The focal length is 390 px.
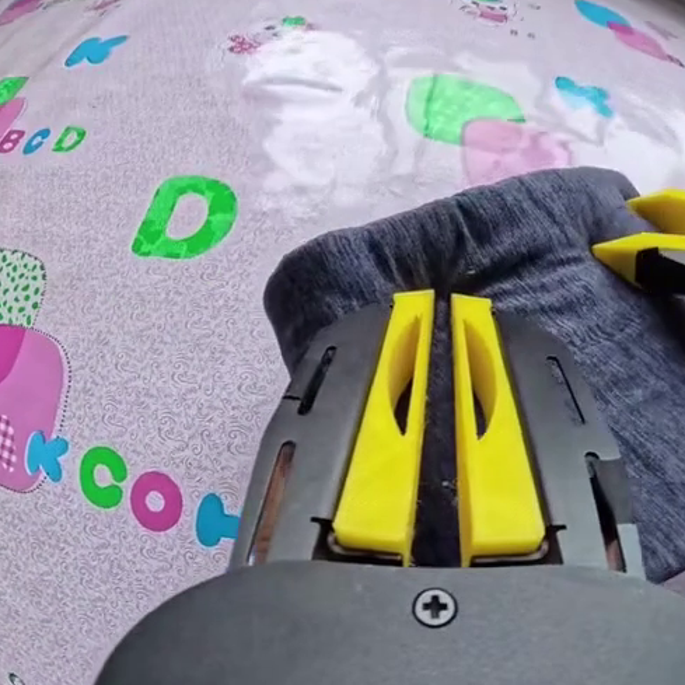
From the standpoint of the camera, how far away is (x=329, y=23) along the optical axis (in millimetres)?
435

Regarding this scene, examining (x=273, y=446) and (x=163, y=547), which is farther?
(x=163, y=547)

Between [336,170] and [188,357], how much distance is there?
0.660ft

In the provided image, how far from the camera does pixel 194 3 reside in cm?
47.7

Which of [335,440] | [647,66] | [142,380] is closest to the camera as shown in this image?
[335,440]

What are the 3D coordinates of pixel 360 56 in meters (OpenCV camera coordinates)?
(0.007, -0.342, 0.402)

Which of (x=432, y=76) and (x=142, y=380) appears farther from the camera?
(x=432, y=76)

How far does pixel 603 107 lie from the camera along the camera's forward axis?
38.0 centimetres

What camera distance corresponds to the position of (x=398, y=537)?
0.065 meters

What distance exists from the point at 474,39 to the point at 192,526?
0.626 m

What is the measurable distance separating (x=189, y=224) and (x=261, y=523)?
0.301 m

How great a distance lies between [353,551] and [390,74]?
0.471 m

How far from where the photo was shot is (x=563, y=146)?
0.348m

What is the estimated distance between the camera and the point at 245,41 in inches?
16.57

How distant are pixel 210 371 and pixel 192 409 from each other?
0.094ft

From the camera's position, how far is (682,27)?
54.1cm

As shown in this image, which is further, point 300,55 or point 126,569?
point 300,55

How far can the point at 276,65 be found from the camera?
0.397m

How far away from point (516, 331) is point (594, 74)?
0.580 meters

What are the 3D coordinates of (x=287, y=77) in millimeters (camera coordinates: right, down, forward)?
(-74, -293, 387)

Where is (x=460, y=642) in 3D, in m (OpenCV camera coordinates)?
(0.014, 0.042, 0.044)

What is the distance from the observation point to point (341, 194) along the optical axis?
12.74 inches

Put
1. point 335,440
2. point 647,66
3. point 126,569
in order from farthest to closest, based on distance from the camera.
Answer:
point 647,66 → point 126,569 → point 335,440
